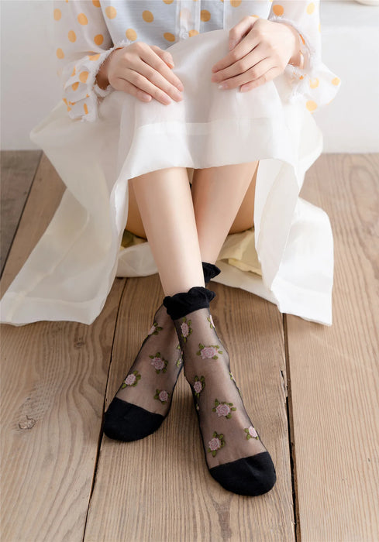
**Question:** Which is farther out, point (13, 15) or the ruffled sleeve cuff located at (310, 73)?
**Answer:** point (13, 15)

**Question:** Which is farther out, the ruffle sock cuff located at (188, 301) or point (14, 297)?
**Answer:** point (14, 297)

**Question:** Has the floral lace sock located at (218, 399) got more than 0.7m of space between it and the camera?
**Answer:** yes

**Question:** Depth estimate for point (60, 357), please.
**Answer:** about 1.30m

